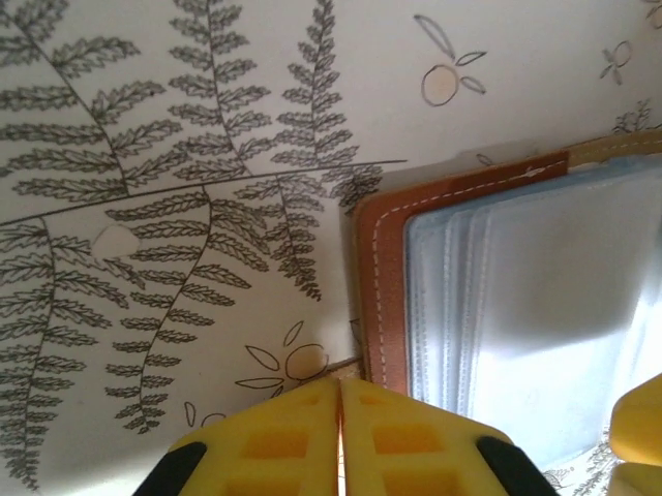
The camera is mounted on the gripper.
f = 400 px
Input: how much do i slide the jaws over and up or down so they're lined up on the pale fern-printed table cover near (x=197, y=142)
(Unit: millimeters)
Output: 25 millimeters left, 58 millimeters up.
